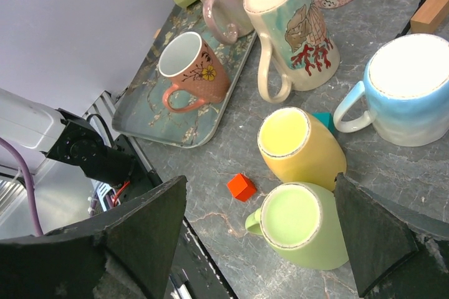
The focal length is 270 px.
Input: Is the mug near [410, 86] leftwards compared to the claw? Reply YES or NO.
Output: NO
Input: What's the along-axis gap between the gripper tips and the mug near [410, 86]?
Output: The mug near [410, 86]: 11.1 cm.
